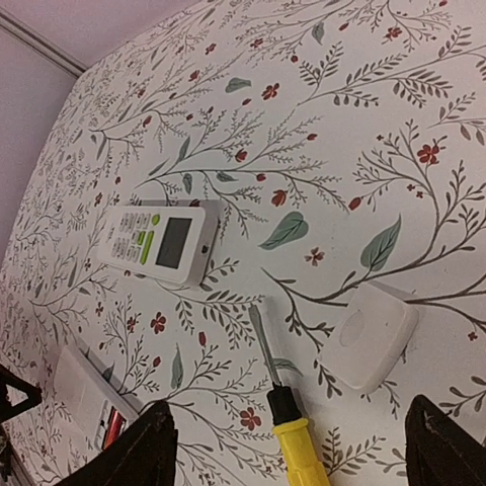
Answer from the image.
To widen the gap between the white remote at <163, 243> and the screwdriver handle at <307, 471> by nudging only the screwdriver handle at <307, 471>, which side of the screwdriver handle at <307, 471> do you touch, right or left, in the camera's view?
Left.

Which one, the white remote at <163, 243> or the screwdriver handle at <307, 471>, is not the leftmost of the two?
The screwdriver handle.

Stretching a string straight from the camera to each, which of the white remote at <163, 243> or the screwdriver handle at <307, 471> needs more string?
The white remote.

